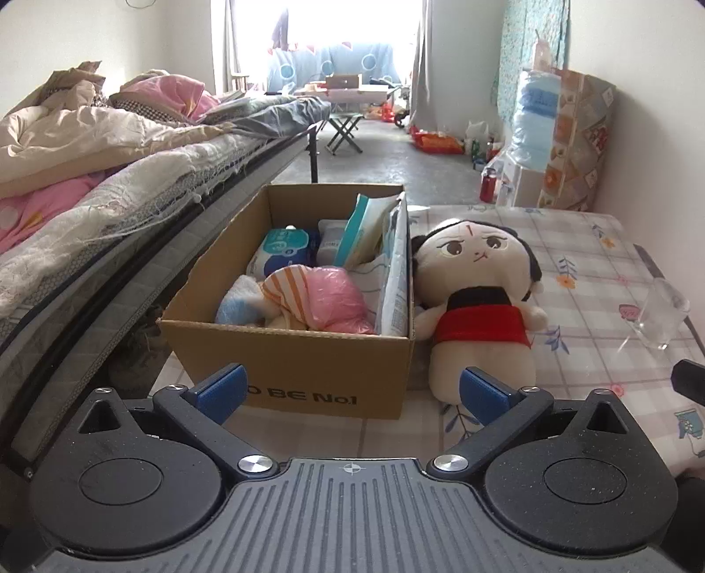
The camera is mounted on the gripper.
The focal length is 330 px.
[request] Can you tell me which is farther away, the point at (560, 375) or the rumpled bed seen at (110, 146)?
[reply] The rumpled bed seen at (110, 146).
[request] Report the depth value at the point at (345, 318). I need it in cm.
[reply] 32.2 cm.
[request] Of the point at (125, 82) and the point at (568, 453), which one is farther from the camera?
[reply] The point at (125, 82).
